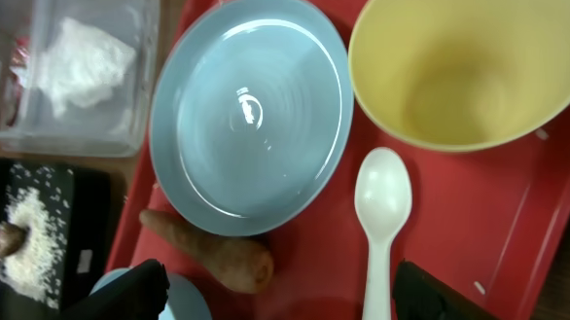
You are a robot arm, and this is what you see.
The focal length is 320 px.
**Question:** what is distance of the carrot seen at (214, 248) to the camera
(Unit: inches) Reply in plain English.
**Answer:** 9 inches from the camera.

**Question:** From the camera's point of view, is the surface at (486, 202) or the surface at (291, 209) farther away? Reply in plain English.
**Answer:** The surface at (291, 209).

**Question:** Depth reading at the surface at (53, 9) in inches? Reply in plain English.
**Answer:** The surface at (53, 9) sits about 16 inches away.

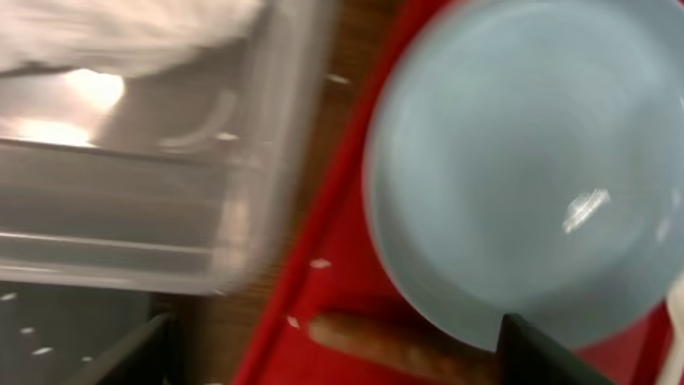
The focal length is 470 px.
**Question:** what is distance of the red tray seen at (316, 262) to the camera
(Unit: inches) Reply in plain English.
**Answer:** 9 inches from the camera.

**Question:** Depth reading at the carrot seen at (402, 350) in inches? Reply in plain English.
**Answer:** The carrot seen at (402, 350) sits about 9 inches away.

